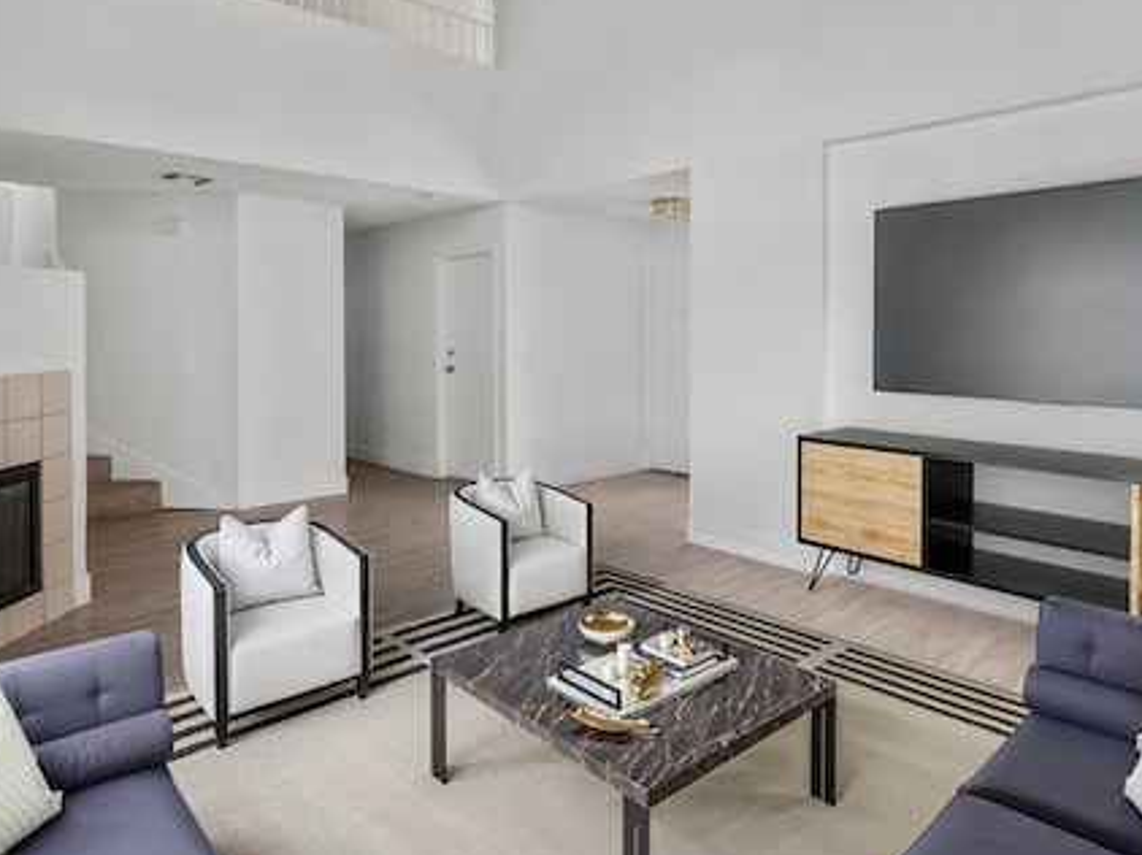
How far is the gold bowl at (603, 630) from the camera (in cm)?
263.0
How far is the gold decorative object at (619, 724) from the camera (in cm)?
209.0
